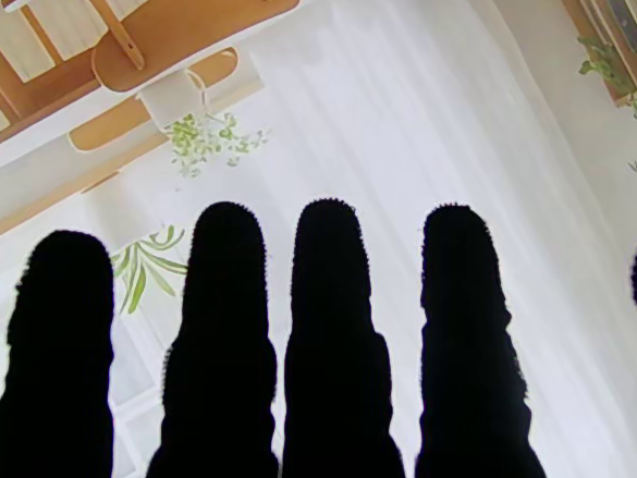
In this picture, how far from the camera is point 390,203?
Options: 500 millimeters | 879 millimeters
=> 500 millimeters
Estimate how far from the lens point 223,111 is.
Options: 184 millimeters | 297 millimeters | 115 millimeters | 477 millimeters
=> 477 millimeters
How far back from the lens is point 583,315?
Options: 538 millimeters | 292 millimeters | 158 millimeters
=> 538 millimeters
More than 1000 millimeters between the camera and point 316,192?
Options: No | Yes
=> No
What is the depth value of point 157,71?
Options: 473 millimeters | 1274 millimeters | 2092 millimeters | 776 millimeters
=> 473 millimeters
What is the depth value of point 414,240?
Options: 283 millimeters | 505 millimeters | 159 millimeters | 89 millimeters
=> 505 millimeters
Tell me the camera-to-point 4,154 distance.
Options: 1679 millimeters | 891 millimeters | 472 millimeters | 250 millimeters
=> 472 millimeters
